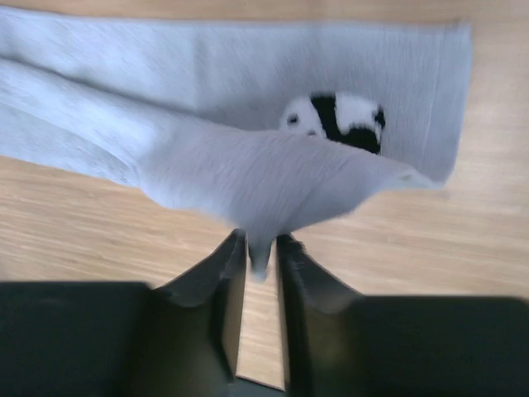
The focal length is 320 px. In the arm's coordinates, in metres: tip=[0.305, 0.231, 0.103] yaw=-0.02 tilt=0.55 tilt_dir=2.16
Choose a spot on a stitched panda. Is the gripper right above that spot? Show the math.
Stitched panda: at (348, 119)
Where the gripper would land: (305, 173)
Gap right in the picture ≈ 0.026 m
Gap up in the picture ≈ 0.040 m
Picture right, in the arm's axes = (cos(yaw), sin(yaw)) = (cos(-0.02), sin(-0.02)) = (1.000, -0.020)
Picture up, in the arm's axes = (-sin(yaw), cos(yaw)) = (0.020, 1.000)
Move = gap right · picture right + gap up · picture up = 0.026 · (1.000, -0.020) + 0.040 · (0.020, 1.000) = (0.027, 0.039) m
Goal = tip + move = (0.305, 0.231) + (0.027, 0.039) = (0.332, 0.270) m
Length of the move = √(0.027² + 0.039²) = 0.047 m
Lined up (within 0.02 m)? 0.047 ≥ 0.02, so no
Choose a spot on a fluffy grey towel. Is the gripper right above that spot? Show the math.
Fluffy grey towel: at (107, 98)
Where the gripper would land: (305, 173)
Gap right in the picture ≈ -0.151 m
Gap up in the picture ≈ 0.045 m
Picture right, in the arm's axes = (cos(yaw), sin(yaw)) = (cos(-0.02), sin(-0.02)) = (1.000, -0.020)
Picture up, in the arm's axes = (-sin(yaw), cos(yaw)) = (0.020, 1.000)
Move = gap right · picture right + gap up · picture up = -0.151 · (1.000, -0.020) + 0.045 · (0.020, 1.000) = (-0.150, 0.048) m
Goal = tip + move = (0.305, 0.231) + (-0.150, 0.048) = (0.155, 0.279) m
Length of the move = √((-0.150)² + 0.048²) = 0.157 m
Lined up (within 0.02 m)? 0.157 ≥ 0.02, so no
